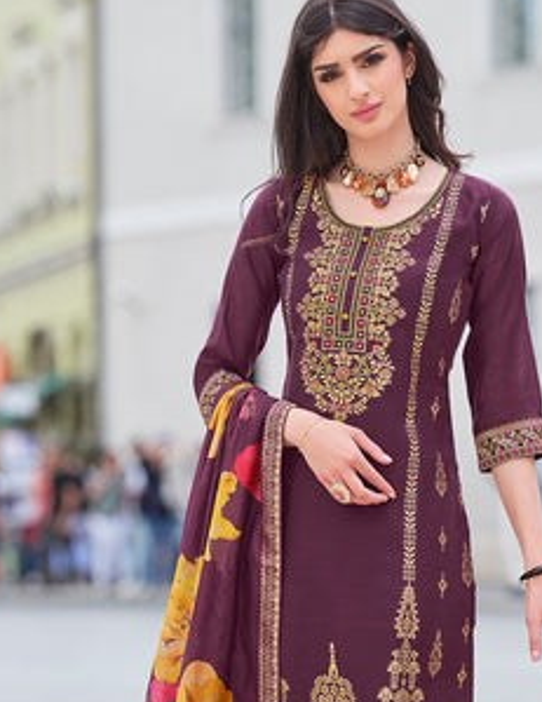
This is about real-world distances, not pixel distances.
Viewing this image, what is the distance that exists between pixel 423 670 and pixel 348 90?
0.95 m

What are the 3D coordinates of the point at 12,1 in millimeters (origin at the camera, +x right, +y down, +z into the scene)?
(-3740, -5057, 42791)

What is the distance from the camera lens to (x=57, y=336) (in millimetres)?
40082

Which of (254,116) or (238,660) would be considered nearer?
(238,660)

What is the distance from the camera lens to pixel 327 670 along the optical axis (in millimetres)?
4707

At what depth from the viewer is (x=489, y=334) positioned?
4.82 meters

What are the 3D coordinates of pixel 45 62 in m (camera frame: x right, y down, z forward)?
(-3.09, -3.95, 40.46)

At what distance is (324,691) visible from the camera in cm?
471

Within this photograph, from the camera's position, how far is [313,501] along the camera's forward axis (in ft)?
15.6

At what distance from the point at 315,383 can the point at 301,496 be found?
0.61ft

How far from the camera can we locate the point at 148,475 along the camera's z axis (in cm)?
3007

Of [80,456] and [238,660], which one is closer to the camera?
[238,660]

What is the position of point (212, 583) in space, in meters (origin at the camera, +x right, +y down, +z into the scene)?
(-0.10, 0.38, 4.78)

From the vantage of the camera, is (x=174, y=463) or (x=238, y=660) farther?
(x=174, y=463)

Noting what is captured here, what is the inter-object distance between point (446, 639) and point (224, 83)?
30.2 meters

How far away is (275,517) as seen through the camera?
4.74 m

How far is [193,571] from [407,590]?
0.39 meters

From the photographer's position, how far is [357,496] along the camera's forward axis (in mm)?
4626

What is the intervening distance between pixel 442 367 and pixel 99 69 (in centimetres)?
3322

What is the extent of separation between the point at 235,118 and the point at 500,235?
97.0 feet

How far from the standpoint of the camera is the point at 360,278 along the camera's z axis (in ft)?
15.6
